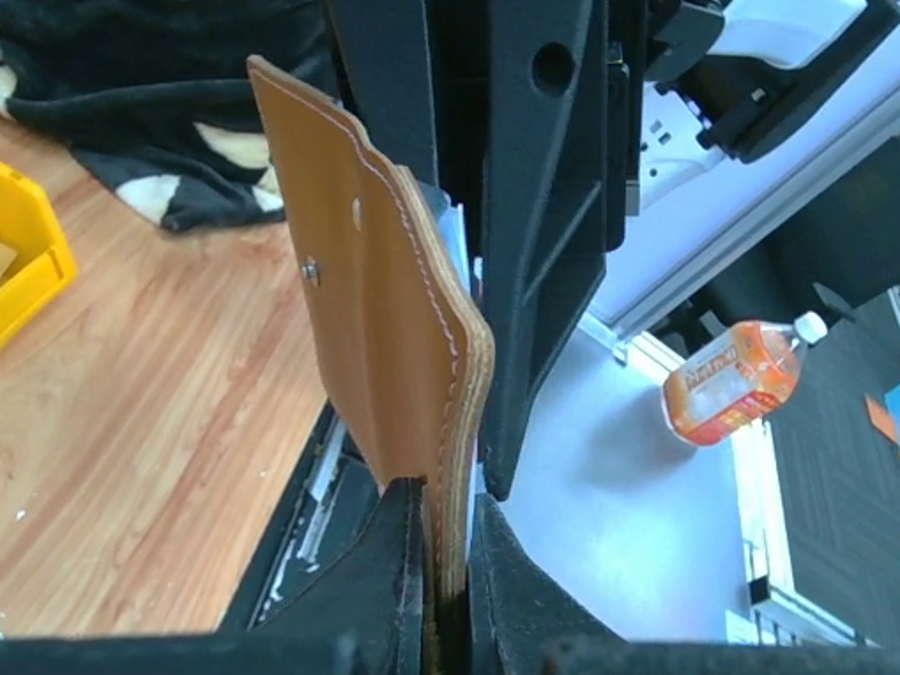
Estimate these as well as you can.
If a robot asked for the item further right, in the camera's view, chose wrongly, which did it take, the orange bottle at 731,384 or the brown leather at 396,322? the brown leather
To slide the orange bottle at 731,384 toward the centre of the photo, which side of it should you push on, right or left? right
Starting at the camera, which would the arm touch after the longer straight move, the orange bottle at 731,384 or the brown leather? the orange bottle
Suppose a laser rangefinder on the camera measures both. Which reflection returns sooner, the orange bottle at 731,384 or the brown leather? the brown leather
